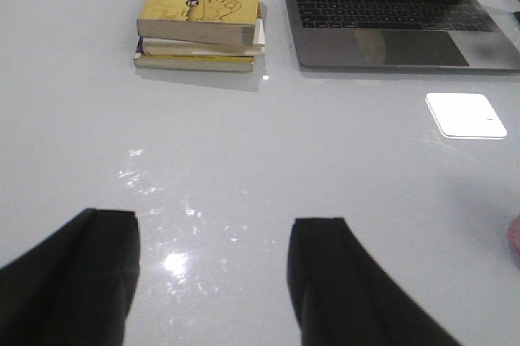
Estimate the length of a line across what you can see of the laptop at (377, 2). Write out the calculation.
Actual span: about 29.9 cm
Opposite edges: (286, 2), (477, 2)
Span in the image = 477 - 286 = 191 px
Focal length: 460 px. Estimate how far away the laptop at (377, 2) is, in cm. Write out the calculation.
Distance from the camera = focal length * actual span / span in the image = 460 * 29.9 / 191 = 72.0 cm
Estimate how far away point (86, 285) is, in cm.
8.8
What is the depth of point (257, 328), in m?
0.358
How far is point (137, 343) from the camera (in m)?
0.347
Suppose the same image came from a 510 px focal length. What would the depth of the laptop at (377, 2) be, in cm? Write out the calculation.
Distance from the camera = focal length * actual span / span in the image = 510 * 29.9 / 191 = 79.8 cm
